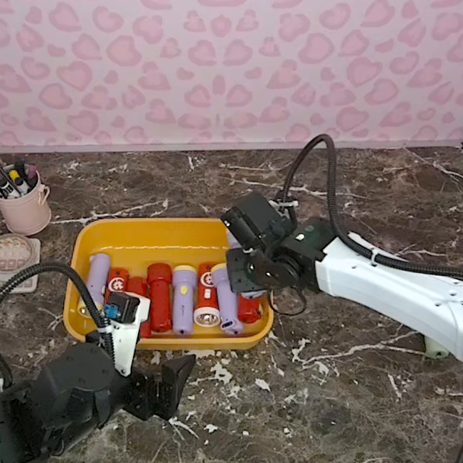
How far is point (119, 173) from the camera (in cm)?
119.1
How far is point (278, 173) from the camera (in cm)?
118.5
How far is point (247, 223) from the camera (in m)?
0.690
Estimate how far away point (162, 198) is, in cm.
114.3
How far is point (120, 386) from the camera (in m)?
0.617
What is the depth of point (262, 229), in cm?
67.3
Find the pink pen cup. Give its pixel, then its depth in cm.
(26, 214), 105.5 cm
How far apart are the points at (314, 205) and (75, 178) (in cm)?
52.3
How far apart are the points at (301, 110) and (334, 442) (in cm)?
68.2
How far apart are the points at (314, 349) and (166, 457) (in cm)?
30.4
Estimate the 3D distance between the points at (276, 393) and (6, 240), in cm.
57.2
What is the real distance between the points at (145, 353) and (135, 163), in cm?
45.5
